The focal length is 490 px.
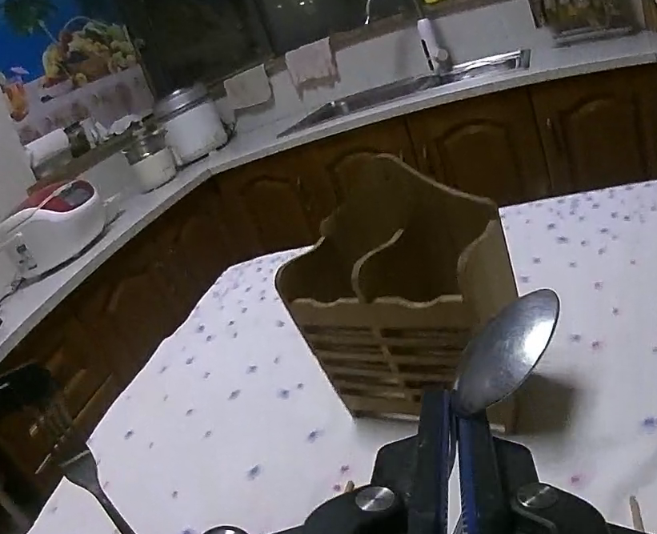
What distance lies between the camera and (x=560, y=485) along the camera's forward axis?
0.250 m

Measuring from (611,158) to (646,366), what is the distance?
104.8 cm

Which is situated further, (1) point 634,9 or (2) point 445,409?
(1) point 634,9

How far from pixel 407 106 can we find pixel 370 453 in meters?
1.093

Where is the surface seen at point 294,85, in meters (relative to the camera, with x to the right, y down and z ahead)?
(-0.162, -0.735, 1.930)

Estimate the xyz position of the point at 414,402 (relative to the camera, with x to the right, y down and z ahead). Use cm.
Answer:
(5.8, 9.6, 33.7)

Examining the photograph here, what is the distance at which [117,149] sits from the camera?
1.912 m

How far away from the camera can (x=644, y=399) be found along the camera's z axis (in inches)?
10.50

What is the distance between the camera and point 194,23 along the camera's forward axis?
215.2cm

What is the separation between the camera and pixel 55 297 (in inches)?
42.24

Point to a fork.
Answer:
(77, 464)

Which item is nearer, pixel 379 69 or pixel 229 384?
pixel 229 384

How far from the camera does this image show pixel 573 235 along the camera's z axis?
0.478 m

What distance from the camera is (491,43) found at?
5.081 feet

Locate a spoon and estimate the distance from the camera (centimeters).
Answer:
(509,344), 11.2 centimeters

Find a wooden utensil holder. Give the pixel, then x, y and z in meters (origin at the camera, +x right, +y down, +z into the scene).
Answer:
(394, 300), at (0.039, 0.020, 0.291)

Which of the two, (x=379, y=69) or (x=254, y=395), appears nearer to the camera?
(x=254, y=395)

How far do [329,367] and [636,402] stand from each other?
0.222 meters

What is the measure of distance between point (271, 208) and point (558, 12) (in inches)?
43.97

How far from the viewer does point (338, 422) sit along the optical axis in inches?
15.31
